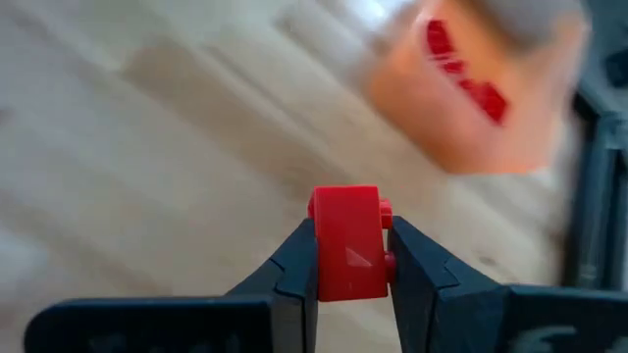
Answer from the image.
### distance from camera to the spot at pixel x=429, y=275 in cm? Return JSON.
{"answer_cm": 6.8}

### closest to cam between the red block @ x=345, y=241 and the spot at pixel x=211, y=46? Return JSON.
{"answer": "red block @ x=345, y=241"}

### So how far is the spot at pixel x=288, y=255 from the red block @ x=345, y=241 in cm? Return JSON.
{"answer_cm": 2.0}

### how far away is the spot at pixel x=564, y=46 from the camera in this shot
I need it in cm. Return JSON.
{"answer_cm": 27.6}

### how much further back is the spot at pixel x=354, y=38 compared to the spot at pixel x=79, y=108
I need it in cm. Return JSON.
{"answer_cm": 8.8}

